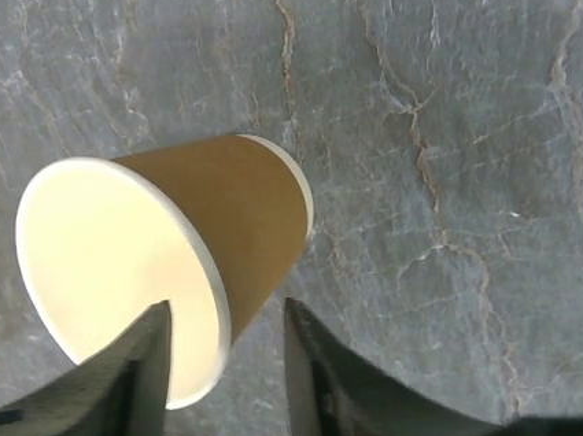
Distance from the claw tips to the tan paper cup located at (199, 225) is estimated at 2.6 cm.
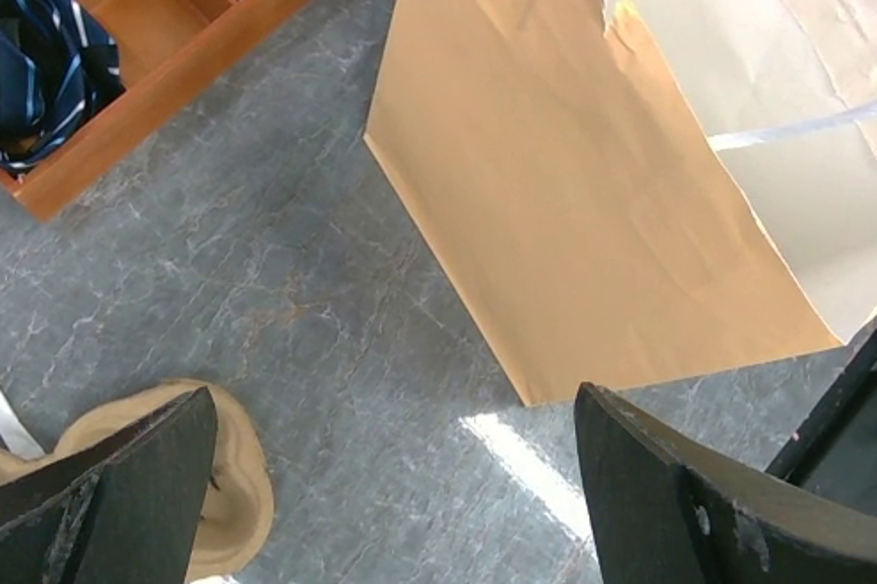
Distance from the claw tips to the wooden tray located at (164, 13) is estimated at 40.9 cm.
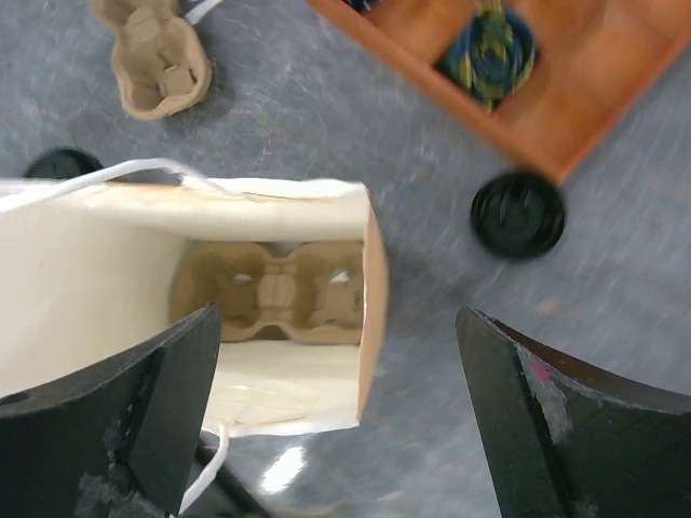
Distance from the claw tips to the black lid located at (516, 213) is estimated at 33.6 cm.
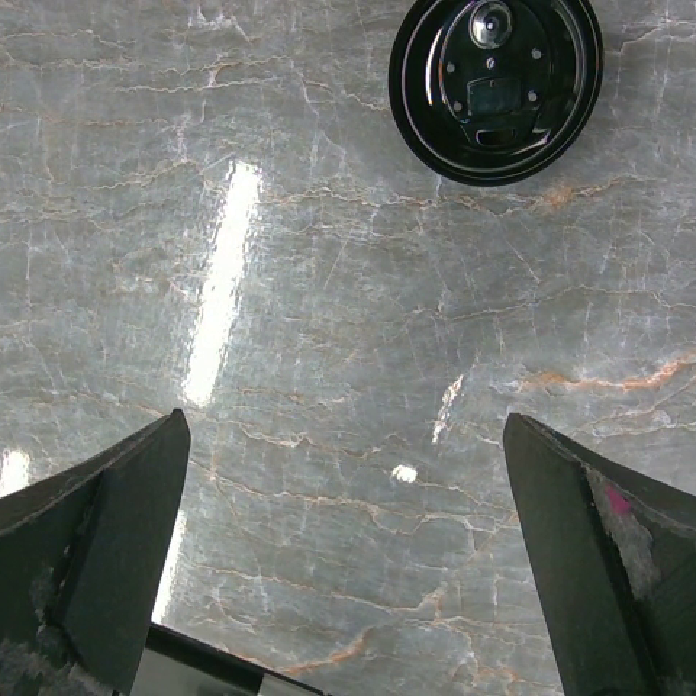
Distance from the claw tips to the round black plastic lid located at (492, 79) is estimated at 18.9 cm.
